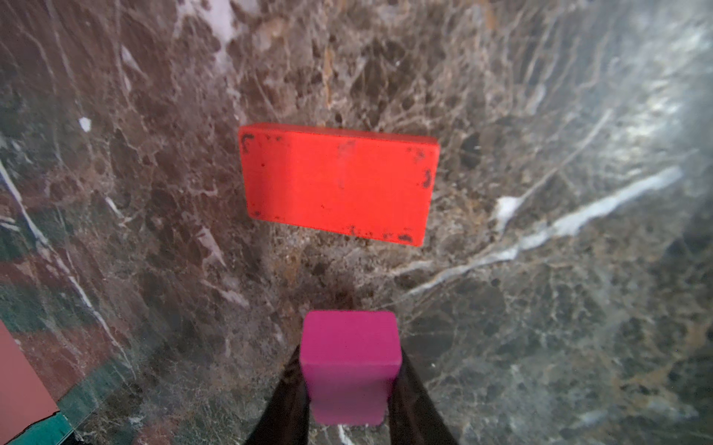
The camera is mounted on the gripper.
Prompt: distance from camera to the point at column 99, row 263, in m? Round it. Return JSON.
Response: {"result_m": 0.15}

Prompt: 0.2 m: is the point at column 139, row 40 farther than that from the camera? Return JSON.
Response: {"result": false}

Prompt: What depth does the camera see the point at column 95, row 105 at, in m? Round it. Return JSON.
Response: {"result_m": 0.11}

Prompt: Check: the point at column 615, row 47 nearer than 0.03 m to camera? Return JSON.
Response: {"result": false}

